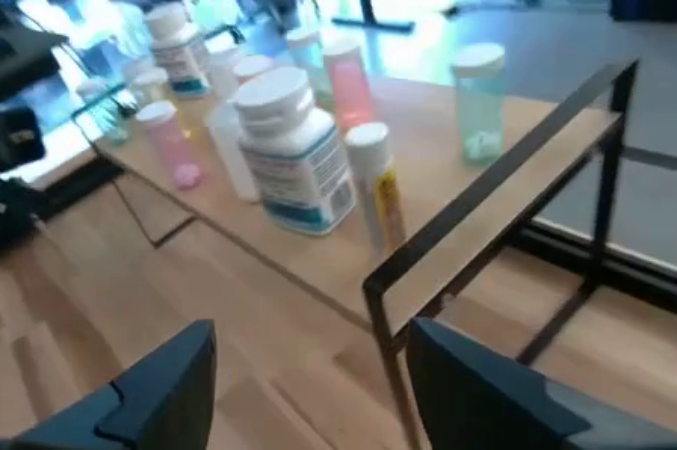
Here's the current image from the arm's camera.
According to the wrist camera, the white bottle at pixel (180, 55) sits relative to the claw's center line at 0.072 m up.
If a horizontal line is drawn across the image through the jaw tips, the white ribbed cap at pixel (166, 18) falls above it.
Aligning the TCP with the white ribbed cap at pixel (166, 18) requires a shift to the left.
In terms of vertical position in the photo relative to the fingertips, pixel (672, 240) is further up.
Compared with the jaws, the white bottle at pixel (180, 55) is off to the left.
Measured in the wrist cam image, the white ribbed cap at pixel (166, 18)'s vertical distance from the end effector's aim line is 0.103 m up.
